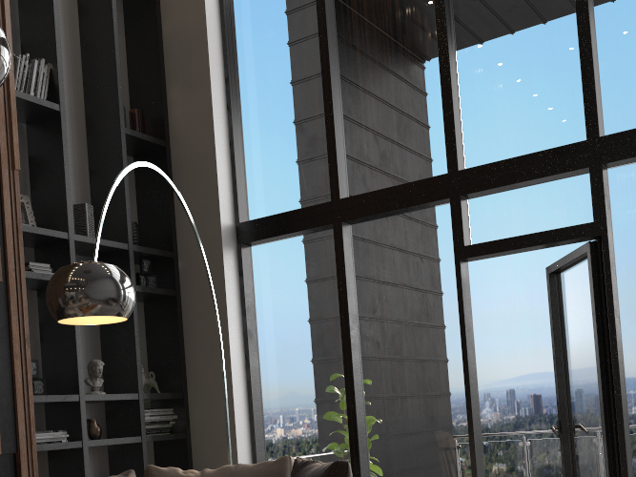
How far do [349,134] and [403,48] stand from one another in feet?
2.11

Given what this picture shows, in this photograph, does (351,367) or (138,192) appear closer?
(351,367)

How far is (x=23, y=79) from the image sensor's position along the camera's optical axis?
5443 millimetres

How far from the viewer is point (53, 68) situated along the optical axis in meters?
5.65

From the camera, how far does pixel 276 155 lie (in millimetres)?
6182

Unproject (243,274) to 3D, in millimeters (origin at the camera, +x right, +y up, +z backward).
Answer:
(-534, -260, -6076)

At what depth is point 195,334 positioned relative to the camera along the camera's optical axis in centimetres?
603

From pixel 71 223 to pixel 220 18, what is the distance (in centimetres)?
201

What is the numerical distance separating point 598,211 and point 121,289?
2849 millimetres

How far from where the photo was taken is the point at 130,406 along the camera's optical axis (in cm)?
563

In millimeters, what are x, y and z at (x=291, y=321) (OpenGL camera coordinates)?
(-190, -587, -5913)

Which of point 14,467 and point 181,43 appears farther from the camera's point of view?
point 181,43

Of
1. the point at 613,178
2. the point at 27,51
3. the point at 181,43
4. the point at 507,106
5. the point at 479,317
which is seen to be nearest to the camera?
the point at 613,178

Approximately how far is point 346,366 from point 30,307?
82.0 inches

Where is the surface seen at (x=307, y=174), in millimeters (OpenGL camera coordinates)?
(-71, 435, -6007)

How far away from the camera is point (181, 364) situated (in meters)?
6.02

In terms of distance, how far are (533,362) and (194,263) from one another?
17.9 metres

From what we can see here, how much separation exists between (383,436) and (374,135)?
1.99m

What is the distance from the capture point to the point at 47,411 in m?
5.33

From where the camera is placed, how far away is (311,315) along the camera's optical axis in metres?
5.83

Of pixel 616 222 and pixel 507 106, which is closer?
pixel 616 222

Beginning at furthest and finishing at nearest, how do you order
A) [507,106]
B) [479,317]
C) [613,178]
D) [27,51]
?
[479,317] > [27,51] > [507,106] > [613,178]

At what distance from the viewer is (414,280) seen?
17.8ft
